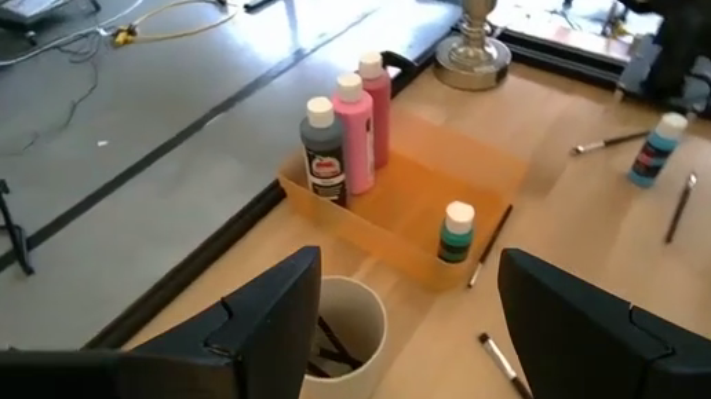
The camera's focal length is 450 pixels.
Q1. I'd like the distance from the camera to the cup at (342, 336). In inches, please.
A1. ~15.8 inches.

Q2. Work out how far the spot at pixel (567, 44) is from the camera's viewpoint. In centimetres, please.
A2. ~79.1 centimetres.

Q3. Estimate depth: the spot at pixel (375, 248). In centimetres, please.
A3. ~51.5 centimetres.

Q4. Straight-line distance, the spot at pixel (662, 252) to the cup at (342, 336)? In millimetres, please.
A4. ~390 millimetres.

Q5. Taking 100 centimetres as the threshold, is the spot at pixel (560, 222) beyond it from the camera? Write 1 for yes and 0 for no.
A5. 0

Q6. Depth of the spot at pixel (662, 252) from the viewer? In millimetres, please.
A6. ~509 millimetres.

